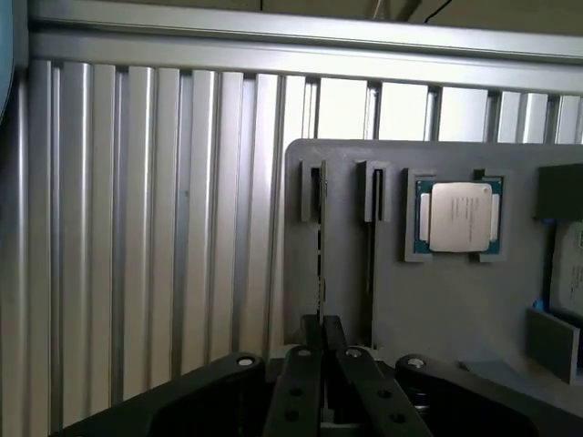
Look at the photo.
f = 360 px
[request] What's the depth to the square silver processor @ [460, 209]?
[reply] 0.213 metres
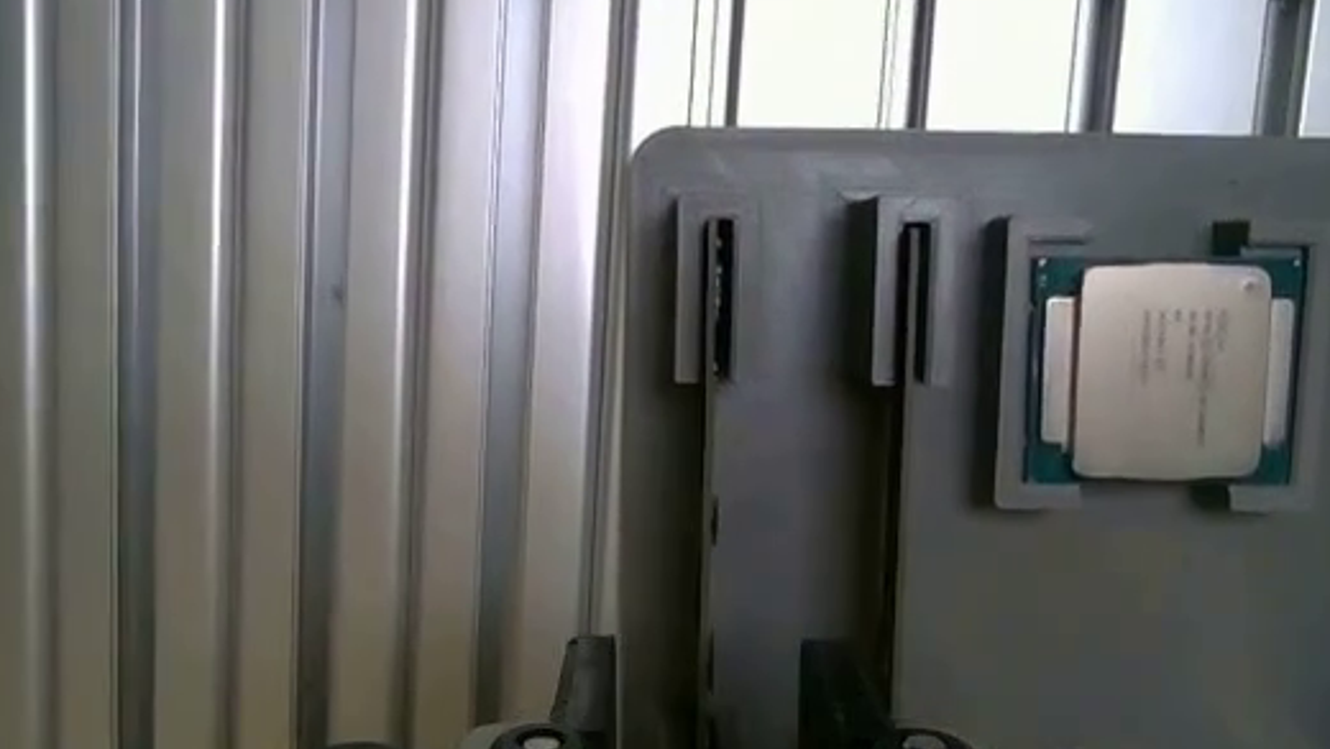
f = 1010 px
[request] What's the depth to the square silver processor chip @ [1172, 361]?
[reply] 0.193 metres
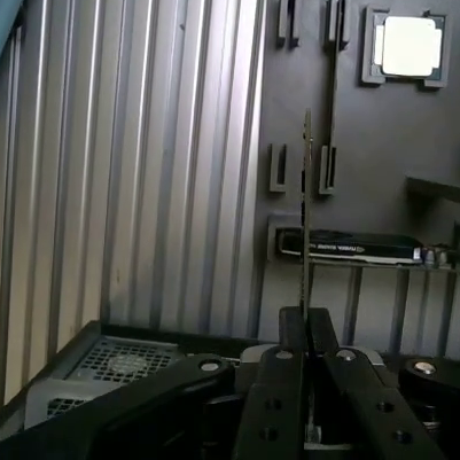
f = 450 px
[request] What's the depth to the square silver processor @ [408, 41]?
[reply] 0.329 metres
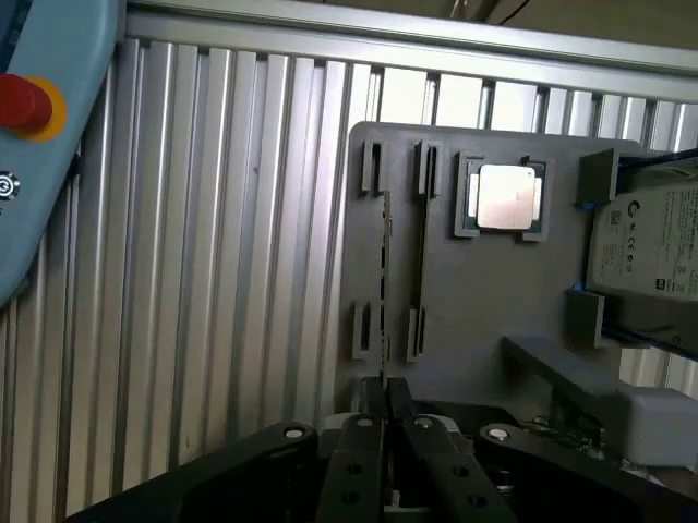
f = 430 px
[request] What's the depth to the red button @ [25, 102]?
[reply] 0.230 metres
